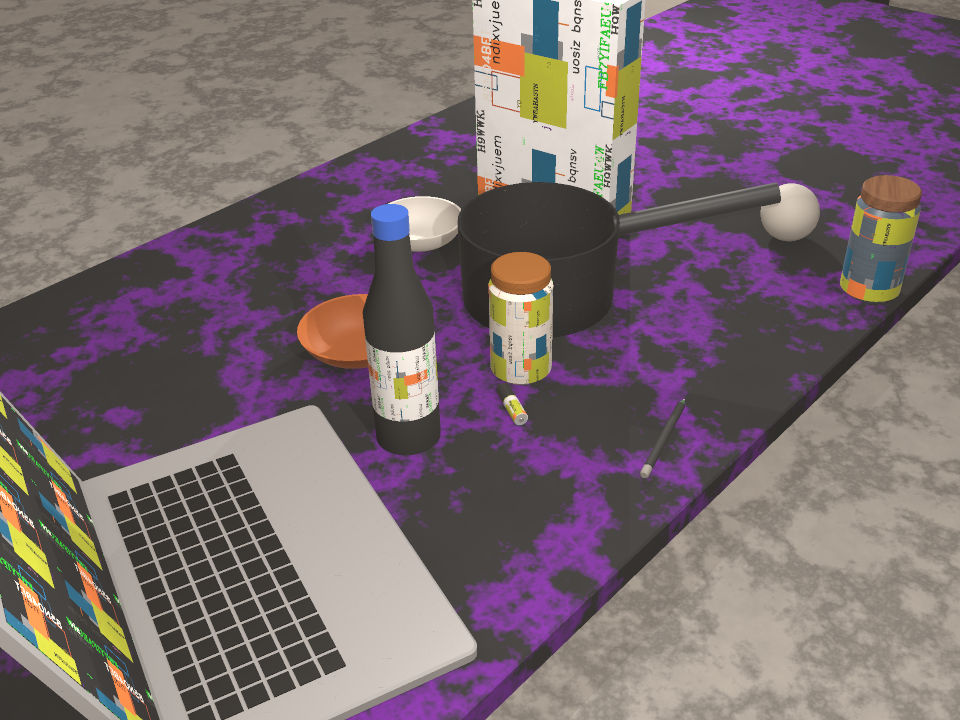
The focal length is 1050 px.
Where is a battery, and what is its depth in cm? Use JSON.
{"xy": [512, 404], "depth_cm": 98.5}
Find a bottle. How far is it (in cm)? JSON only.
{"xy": [400, 341], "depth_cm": 87.7}
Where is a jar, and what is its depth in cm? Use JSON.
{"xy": [521, 318], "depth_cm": 97.8}
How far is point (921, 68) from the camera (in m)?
1.662
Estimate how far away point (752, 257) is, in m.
1.214
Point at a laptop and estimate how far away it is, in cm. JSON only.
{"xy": [216, 580], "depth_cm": 82.0}
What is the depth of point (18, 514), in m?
0.688
